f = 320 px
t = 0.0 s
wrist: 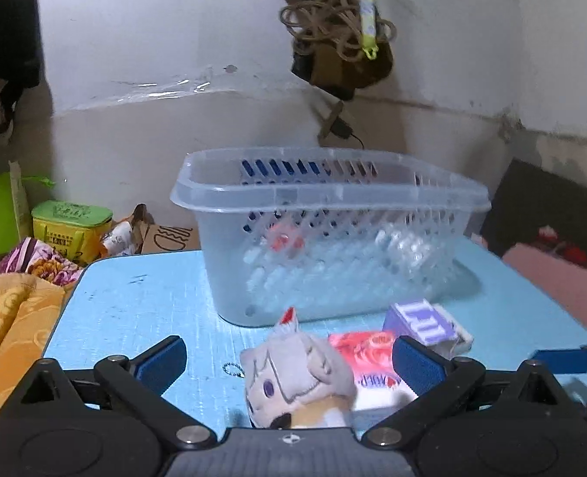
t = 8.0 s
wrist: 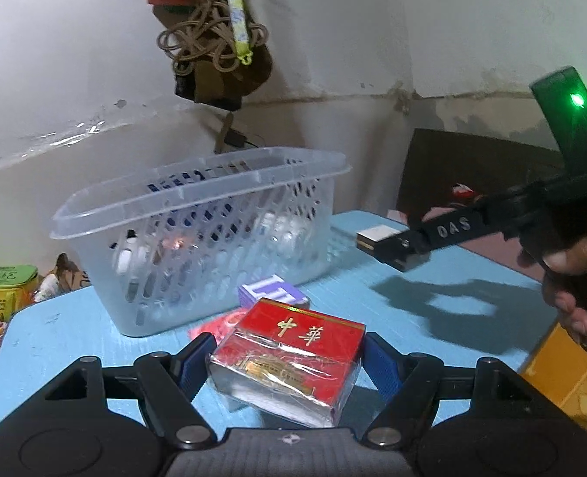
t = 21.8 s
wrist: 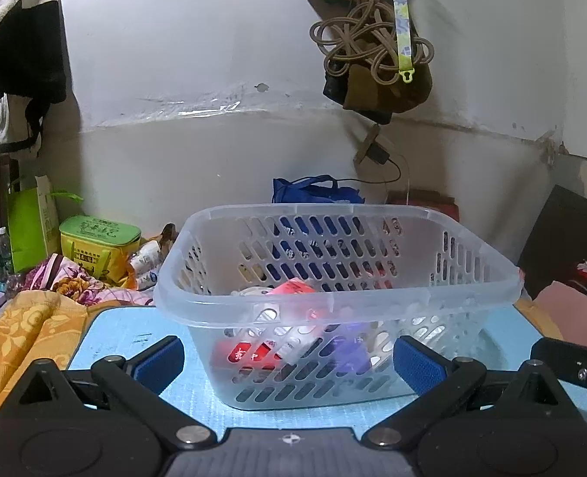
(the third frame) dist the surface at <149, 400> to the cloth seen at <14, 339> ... 81.4 cm
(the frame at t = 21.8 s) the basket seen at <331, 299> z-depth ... 18.2 cm
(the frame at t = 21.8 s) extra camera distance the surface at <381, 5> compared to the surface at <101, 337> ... 27.8 cm
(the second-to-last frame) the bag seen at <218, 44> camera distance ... 70.2 cm
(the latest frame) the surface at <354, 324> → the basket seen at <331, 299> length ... 3.2 cm
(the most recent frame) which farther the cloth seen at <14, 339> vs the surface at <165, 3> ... the surface at <165, 3>
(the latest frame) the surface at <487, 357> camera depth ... 29.9 cm
